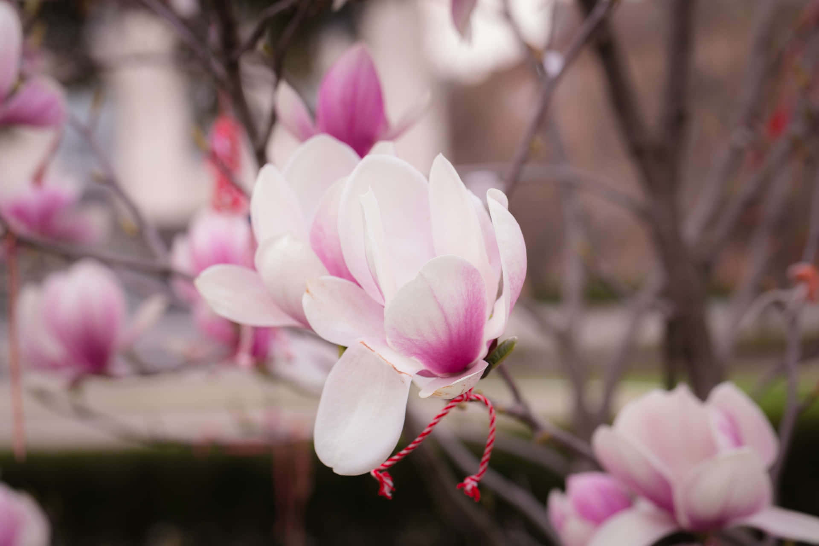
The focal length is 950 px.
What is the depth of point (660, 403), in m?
0.39
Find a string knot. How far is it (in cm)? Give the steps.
Pixel: (424, 433)
Endpoints: (379, 484), (493, 422)
Size in the image = sqrt((493 - 379)^2 + (484 - 422)^2) = 130 px
Real size ≈ 4.0 cm
Distance from the camera = focal length * real size / size in the image = 950 * 4.0 / 130 = 29.2 cm
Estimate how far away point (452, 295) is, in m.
0.28
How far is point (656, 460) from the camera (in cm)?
37.3
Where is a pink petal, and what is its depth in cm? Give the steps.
Pixel: (459, 222)
Endpoints: (432, 162), (491, 304)
Size in the image = sqrt((491 - 432)^2 + (304 - 162)^2) = 154 px
Real size ≈ 4.6 cm
Distance from the camera = focal length * real size / size in the image = 950 * 4.6 / 154 = 28.4 cm
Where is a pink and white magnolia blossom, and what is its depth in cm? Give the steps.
Pixel: (375, 285)
Endpoints: (314, 137), (427, 395)
Size in the image = sqrt((427 - 314)^2 + (395 - 137)^2) = 282 px
Real size ≈ 8.6 cm
Distance from the camera = focal length * real size / size in the image = 950 * 8.6 / 282 = 29.0 cm
